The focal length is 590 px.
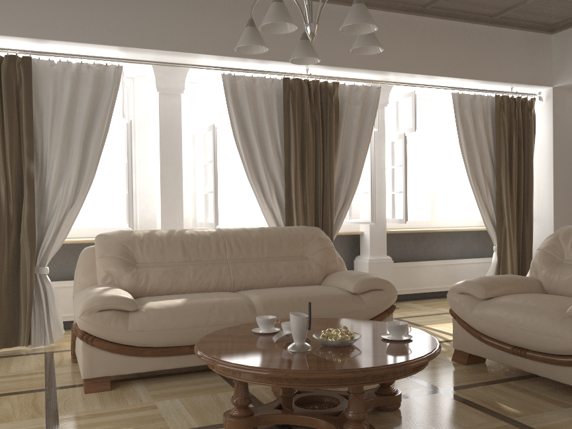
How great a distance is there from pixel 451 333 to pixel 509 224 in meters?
1.79

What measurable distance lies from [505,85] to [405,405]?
425 cm

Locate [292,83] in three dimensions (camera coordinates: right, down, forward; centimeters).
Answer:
(6, -116, 522)

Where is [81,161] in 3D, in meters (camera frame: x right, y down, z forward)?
(-1.61, -0.41, 4.64)

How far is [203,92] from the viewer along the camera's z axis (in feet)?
18.7

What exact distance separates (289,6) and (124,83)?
1586 millimetres

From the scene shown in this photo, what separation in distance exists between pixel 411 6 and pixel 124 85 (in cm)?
269

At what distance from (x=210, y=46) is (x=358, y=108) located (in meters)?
1.53

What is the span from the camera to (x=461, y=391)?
323 centimetres

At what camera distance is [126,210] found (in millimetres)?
5489

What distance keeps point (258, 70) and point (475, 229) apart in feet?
10.5

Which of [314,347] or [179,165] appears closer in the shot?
[314,347]

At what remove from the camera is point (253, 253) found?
4.32 m

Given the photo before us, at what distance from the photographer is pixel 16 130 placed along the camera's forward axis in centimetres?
437

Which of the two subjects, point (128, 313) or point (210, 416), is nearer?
point (210, 416)

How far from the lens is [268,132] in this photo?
5.17m

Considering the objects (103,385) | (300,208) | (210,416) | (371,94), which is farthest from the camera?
(371,94)

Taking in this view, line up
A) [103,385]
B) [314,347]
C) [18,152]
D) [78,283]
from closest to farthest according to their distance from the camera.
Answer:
[314,347] < [103,385] < [78,283] < [18,152]

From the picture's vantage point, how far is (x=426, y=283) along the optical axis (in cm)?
656

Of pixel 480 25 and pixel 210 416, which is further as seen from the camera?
pixel 480 25

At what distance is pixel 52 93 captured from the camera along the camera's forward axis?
14.8 feet

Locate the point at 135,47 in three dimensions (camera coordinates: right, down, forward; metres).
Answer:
(-1.17, -1.29, 4.58)

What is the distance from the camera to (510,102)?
6.15 meters
